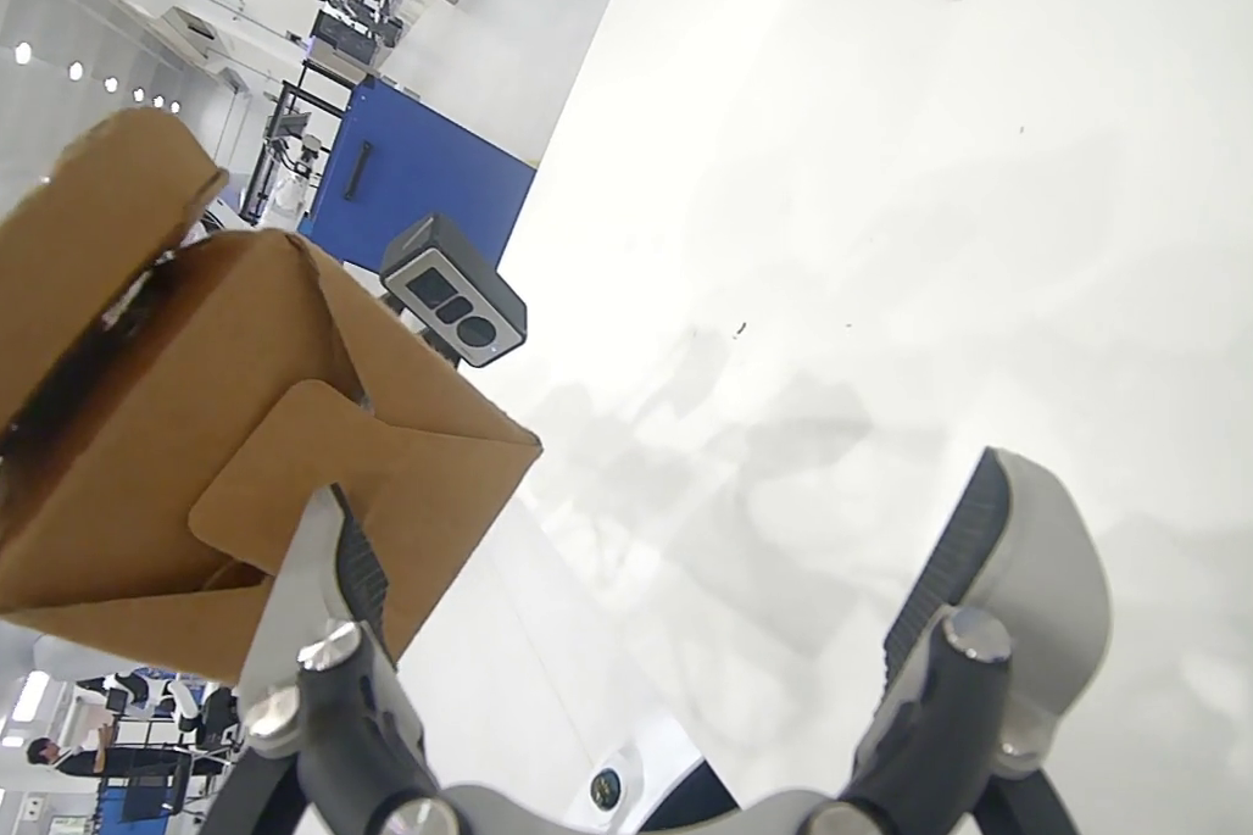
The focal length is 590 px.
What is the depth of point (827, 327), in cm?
31.1
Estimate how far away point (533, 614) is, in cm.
180.4
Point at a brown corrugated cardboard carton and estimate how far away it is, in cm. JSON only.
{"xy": [165, 417], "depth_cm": 10.9}
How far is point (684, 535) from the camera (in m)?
0.35
